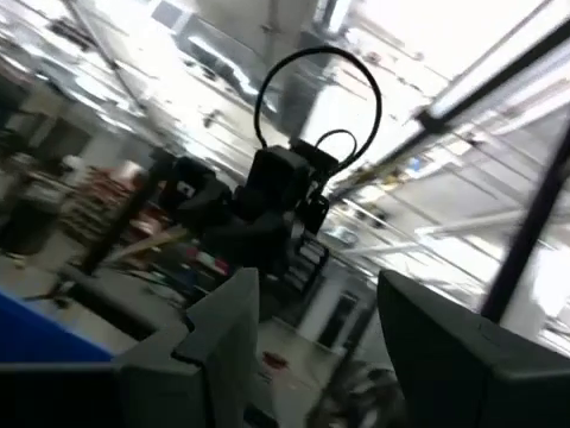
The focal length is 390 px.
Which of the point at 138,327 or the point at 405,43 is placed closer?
the point at 138,327

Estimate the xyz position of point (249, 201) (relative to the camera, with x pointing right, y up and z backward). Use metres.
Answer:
(-0.035, 0.012, -0.386)

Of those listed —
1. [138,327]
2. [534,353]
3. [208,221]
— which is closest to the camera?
[534,353]

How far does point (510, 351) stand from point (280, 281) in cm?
29.5

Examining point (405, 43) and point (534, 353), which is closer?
point (534, 353)

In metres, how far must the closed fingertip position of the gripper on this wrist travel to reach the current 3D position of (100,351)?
0.46

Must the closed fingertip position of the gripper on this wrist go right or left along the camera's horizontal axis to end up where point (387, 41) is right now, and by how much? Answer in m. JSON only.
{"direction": "right", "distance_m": 0.664}

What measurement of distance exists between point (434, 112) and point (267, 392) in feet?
4.94

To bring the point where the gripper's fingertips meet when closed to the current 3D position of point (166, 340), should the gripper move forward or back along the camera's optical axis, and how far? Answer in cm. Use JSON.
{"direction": "back", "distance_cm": 4.5}

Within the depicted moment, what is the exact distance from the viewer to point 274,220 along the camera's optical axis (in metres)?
0.36

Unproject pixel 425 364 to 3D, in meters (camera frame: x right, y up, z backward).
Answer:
(0.028, -0.030, -0.076)

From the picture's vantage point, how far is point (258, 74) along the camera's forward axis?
3.44 m

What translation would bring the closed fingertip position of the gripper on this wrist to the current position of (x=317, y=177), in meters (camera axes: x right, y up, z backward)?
(0.026, 0.060, -0.315)

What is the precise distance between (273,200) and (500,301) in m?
0.44

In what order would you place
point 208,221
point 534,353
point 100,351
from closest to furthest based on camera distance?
point 534,353 → point 208,221 → point 100,351

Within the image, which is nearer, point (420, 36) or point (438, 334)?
point (438, 334)

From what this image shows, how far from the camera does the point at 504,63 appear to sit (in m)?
1.44

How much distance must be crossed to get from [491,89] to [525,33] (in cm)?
22.2

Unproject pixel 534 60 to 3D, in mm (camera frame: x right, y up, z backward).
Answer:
(861, 530, -1316)

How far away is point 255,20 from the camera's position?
3.01m

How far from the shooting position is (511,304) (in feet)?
2.02

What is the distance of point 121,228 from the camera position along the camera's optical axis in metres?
1.00

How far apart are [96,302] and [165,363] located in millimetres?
991

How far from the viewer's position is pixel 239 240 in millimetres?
324

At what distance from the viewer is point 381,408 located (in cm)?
162.5

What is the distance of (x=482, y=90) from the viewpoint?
1.56 meters
